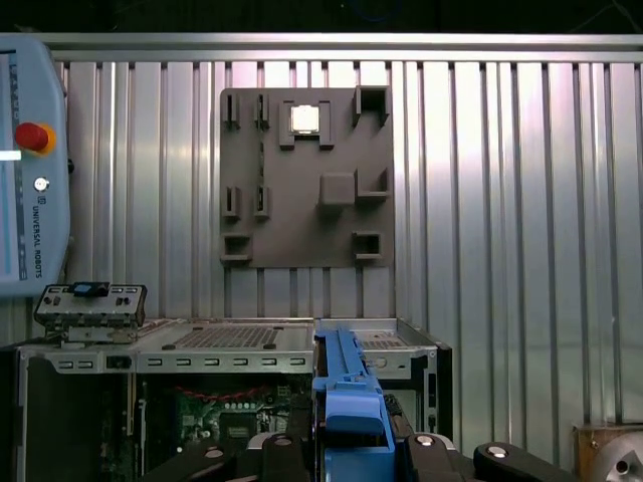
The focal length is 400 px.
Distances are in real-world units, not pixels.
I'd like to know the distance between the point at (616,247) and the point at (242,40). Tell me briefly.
Just about 20.9 inches.
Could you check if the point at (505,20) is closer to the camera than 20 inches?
No
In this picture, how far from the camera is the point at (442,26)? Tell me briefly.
52.5 inches, roughly.
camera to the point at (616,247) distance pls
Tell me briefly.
19.3 inches, roughly.
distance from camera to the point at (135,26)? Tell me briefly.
The point at (135,26) sits about 51.0 inches away.
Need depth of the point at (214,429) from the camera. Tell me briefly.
Roughly 17.8 inches from the viewpoint.
